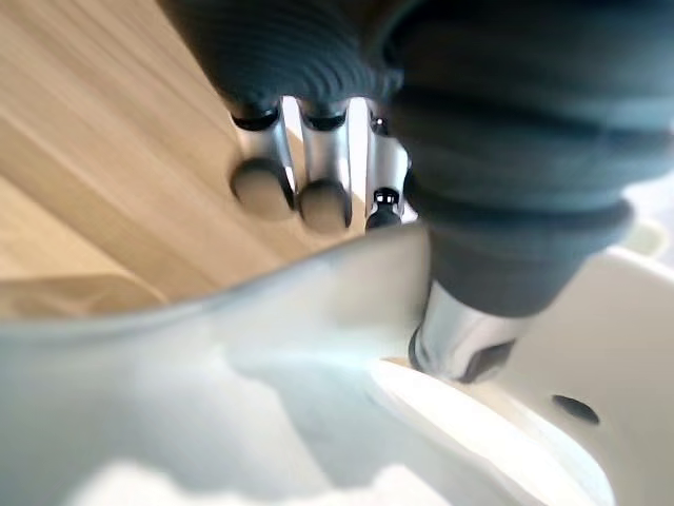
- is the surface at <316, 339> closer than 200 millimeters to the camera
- Yep
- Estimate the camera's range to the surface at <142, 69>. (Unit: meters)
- 0.112 meters
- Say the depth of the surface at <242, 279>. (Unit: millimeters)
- 137 millimeters
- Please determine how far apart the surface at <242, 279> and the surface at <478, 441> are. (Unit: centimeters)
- 11.3 centimeters
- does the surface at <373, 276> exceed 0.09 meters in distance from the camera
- Nope
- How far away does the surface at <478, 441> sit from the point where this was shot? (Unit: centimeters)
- 11.9 centimeters
